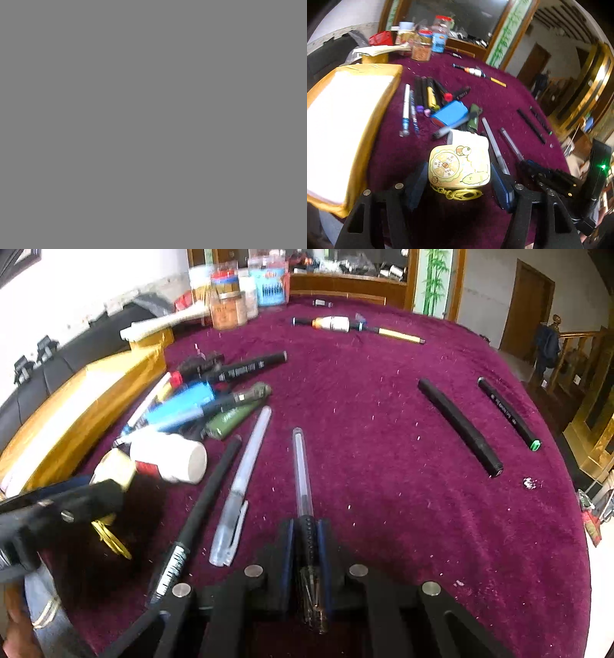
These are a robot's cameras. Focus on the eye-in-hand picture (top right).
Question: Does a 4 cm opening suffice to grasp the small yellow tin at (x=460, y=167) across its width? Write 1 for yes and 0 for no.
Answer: 0

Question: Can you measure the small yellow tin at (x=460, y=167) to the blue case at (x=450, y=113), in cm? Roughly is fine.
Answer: ~12 cm

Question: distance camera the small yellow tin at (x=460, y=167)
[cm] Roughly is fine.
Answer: ~10 cm

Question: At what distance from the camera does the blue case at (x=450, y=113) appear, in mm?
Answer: ~199 mm

